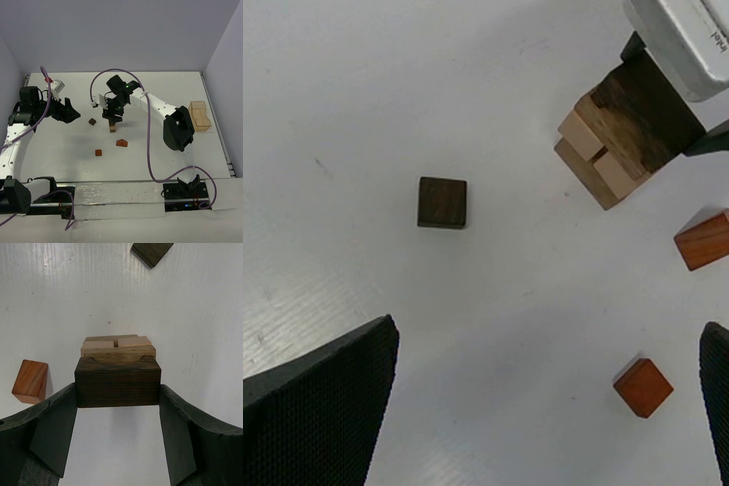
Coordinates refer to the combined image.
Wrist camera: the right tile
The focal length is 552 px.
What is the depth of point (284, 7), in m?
0.351
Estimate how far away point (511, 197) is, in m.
0.382
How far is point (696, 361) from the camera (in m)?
0.409
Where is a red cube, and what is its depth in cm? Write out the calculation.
Location: (642, 385)
Edges: (624, 368), (661, 405)
Size in the image = √((661 - 624)² + (405 - 368)²) = 52 px
Real size ≈ 3.5 cm
Depth = focal length × real size / size in the image = 552 × 3.5 / 52 = 37.2 cm
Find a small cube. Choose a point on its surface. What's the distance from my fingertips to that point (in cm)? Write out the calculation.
Where the fingertips would meet: pixel (545, 330), depth ≈ 14.9 cm
Small cube: pixel (440, 202), depth ≈ 35.1 cm
Forward = object depth - fingertip depth = 35.1 - 14.9 = 20.2 cm
Right of the fingertips ≈ -7.5 cm
Down from the fingertips ≈ -5.7 cm
Straight-line distance = √(forward² + right² + down²) = √(20.2² + (-7.5)² + (-5.7)²) = 22.3 cm
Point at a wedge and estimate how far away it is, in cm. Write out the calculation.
Location: (709, 239)
Edges: (701, 222), (718, 257)
Size in the image = √((718 - 701)² + (257 - 222)²) = 39 px
Real size ≈ 2.9 cm
Depth = focal length × real size / size in the image = 552 × 2.9 / 39 = 41.0 cm
